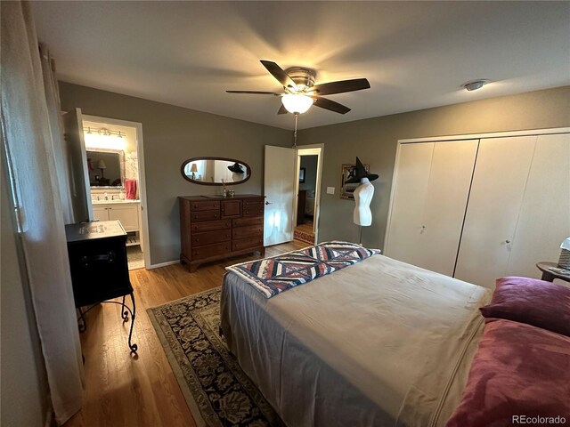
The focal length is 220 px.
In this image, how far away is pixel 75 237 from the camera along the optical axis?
59.5 inches

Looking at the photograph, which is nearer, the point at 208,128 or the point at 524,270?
the point at 524,270

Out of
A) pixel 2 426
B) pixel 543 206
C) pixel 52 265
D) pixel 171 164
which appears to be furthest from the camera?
pixel 171 164

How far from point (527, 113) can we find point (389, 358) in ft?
9.31

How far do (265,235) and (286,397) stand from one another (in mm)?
3291

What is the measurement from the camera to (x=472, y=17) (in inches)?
48.1

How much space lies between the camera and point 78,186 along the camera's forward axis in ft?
7.45

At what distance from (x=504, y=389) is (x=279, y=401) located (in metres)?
1.06

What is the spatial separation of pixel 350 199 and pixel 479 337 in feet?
9.02

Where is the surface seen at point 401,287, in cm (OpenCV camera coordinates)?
(85, 55, 161)

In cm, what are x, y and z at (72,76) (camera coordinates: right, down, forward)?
(-214, -139, 221)

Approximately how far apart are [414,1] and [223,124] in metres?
2.99

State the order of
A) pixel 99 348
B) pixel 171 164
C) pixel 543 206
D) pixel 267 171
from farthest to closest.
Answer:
1. pixel 267 171
2. pixel 171 164
3. pixel 543 206
4. pixel 99 348

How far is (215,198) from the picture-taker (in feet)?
10.6

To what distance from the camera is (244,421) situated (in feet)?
4.34

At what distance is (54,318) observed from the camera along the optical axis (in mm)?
1151

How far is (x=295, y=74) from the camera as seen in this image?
1.88 meters

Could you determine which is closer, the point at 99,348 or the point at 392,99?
the point at 99,348

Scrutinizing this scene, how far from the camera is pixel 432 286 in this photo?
164cm

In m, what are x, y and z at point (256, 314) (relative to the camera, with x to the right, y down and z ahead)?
(-0.18, 0.64, 1.39)

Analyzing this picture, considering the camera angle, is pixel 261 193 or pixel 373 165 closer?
pixel 373 165

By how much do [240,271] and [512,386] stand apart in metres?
1.45

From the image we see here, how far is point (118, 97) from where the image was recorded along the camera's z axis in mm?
2689
